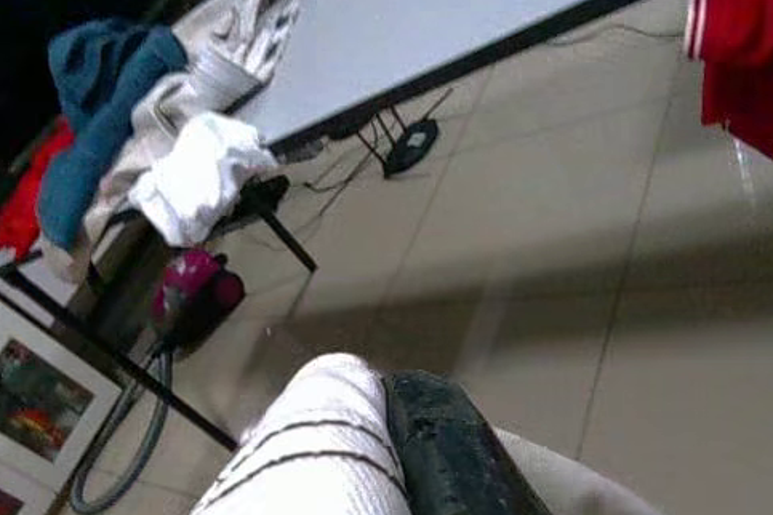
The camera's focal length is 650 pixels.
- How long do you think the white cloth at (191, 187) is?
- 14.5 centimetres
